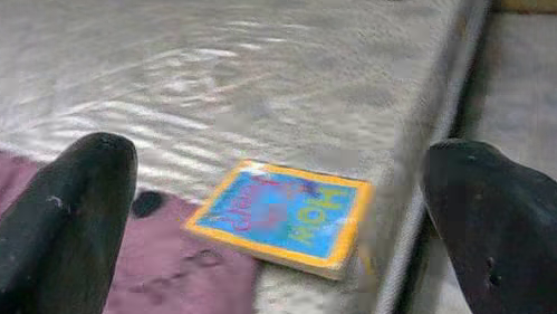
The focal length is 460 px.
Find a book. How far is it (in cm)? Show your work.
Location: (289, 216)
Opposite edges: (213, 191), (356, 232)
Size in pixels = sqrt((356 - 213)^2 + (232 - 191)^2) = 149 px
True size ≈ 18.2 cm
Distance = focal length * true size / size in pixels = 460 * 18.2 / 149 = 56.2 cm
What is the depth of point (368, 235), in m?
0.519
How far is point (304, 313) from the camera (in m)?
0.447
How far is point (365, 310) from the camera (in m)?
0.481
